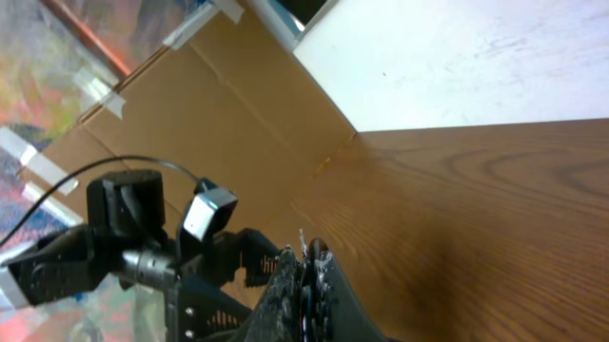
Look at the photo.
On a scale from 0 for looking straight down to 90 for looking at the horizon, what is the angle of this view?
Roughly 74°.
